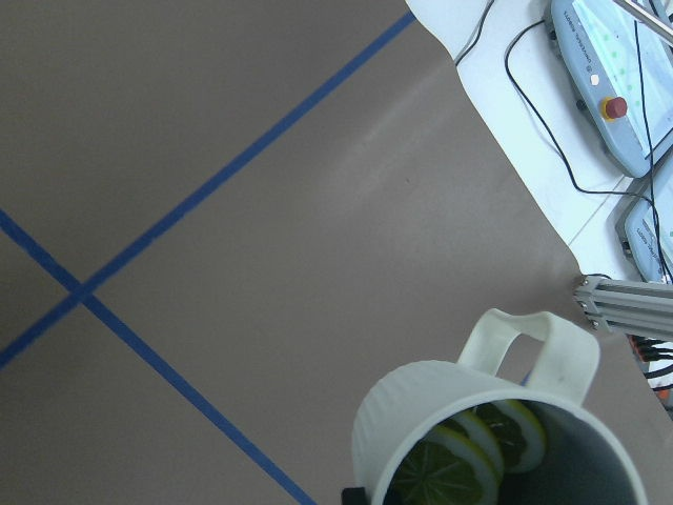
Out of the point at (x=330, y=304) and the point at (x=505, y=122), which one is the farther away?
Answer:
The point at (x=505, y=122)
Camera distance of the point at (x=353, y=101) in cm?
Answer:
46.3 centimeters
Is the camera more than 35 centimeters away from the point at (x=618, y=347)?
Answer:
Yes
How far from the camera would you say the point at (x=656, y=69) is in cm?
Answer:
75.3 centimeters
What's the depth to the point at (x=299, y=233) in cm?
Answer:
44.6 centimeters
